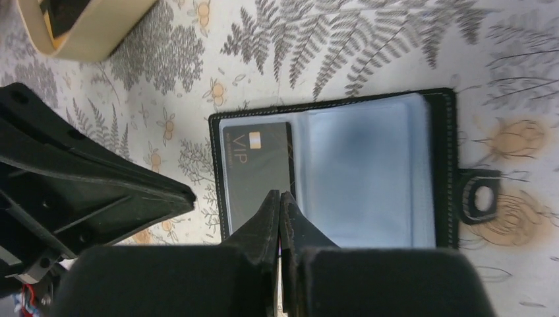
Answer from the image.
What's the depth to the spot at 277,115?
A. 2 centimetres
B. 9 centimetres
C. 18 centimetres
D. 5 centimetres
C
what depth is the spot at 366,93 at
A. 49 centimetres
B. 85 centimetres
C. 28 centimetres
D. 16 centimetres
D
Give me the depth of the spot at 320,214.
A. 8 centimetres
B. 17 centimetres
B
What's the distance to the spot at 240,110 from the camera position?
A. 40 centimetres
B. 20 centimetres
B
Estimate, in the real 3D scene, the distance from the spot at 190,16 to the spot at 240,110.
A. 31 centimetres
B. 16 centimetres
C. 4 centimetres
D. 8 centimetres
D
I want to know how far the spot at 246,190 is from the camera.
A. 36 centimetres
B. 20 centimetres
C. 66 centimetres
B
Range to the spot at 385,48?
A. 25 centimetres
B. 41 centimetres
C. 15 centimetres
C
